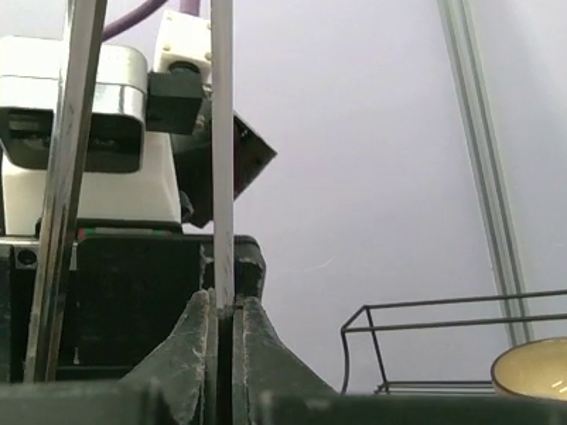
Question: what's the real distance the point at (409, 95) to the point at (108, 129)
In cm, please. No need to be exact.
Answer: ~72 cm

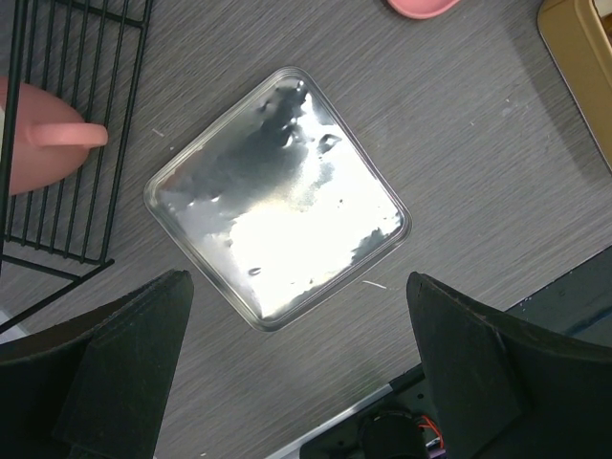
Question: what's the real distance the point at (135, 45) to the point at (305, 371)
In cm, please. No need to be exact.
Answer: ~34 cm

